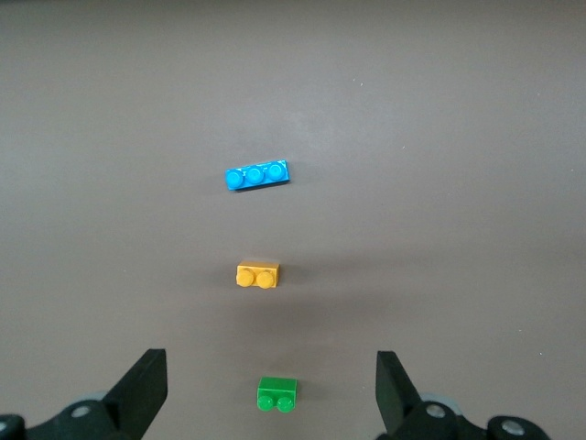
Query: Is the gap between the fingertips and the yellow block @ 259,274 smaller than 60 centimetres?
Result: Yes
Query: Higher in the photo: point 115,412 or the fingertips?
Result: The fingertips
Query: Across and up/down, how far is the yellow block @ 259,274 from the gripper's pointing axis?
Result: 4.6 centimetres to the left, 4.9 centimetres down
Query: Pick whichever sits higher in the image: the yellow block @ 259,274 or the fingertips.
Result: The yellow block @ 259,274
